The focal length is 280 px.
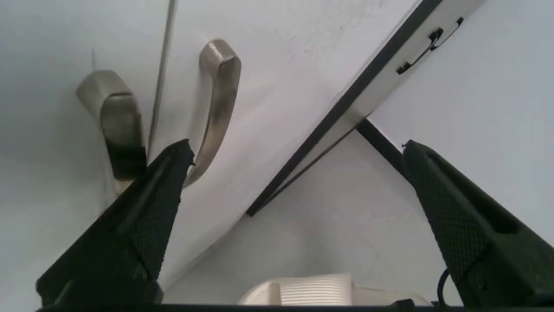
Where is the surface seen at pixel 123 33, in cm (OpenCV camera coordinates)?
(-5.3, -4.3, 9.7)

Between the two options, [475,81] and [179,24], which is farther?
[475,81]

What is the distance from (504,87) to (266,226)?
111.3cm

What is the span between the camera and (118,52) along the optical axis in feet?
0.328

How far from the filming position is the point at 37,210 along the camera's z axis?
0.114 metres

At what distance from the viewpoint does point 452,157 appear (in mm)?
1406

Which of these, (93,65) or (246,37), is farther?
(246,37)

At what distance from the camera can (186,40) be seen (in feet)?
0.405

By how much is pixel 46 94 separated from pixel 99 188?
6.3cm

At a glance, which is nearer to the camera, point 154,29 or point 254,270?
point 154,29

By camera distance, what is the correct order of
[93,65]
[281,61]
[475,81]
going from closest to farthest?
[93,65] < [281,61] < [475,81]

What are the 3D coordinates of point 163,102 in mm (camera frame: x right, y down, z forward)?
(-55, -27, 138)

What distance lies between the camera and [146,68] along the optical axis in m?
0.116

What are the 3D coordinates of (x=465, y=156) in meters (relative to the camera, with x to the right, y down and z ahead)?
(0.926, -0.009, 1.359)

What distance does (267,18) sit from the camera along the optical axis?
16.2 cm

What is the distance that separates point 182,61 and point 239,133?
0.428 feet

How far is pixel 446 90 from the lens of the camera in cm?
122.8

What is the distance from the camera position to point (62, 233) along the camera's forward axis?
0.137 meters

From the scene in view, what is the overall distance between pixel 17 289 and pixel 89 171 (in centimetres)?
7.6

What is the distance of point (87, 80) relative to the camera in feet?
0.315

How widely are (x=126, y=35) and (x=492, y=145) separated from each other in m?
1.523

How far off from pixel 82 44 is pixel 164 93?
1.85 inches

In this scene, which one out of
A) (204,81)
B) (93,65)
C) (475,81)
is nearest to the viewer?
(93,65)
